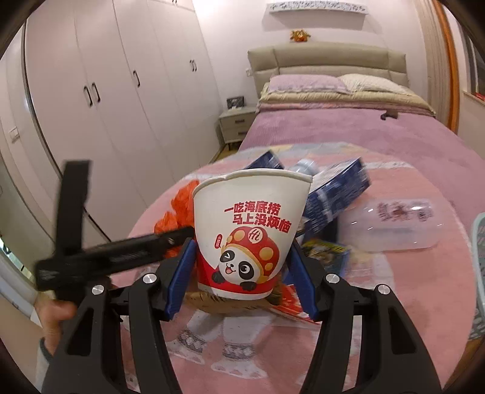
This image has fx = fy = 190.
Q1. Can the hand, opened 3 inches, get around the paper cup? Return a boolean.
A1. true

